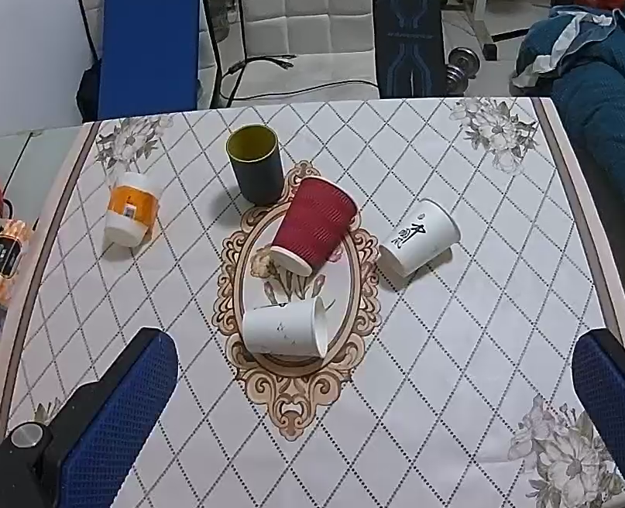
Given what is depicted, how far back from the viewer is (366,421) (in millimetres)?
528

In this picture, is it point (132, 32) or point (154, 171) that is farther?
point (132, 32)

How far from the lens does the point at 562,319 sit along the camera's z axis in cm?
56.2

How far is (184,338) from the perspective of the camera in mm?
605

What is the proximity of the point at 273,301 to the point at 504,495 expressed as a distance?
1.223 ft

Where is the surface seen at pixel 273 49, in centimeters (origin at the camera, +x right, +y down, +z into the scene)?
(-13.1, -62.0, 137.3)

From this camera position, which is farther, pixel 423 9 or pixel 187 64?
pixel 423 9

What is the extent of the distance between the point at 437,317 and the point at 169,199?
44.0cm

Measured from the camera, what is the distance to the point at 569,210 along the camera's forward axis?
0.648 metres

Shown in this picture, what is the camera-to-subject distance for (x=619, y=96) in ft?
4.267

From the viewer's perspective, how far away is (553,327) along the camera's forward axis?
21.95 inches

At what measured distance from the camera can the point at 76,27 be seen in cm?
121.6

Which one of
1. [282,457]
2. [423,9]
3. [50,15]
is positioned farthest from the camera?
[423,9]

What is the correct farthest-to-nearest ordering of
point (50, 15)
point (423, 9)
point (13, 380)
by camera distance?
point (423, 9)
point (50, 15)
point (13, 380)

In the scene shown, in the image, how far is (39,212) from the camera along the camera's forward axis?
746mm

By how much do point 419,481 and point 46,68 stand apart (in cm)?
130.0

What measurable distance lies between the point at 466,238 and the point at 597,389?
574mm

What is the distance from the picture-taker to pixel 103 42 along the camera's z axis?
3.882 feet

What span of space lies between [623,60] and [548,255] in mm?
1266

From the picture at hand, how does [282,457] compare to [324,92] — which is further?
[324,92]

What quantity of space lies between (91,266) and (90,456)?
2.187 ft

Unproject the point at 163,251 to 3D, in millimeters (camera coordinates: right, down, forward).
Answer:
(-220, 0, 679)

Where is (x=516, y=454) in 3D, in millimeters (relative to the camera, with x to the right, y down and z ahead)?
(226, 239, 483)
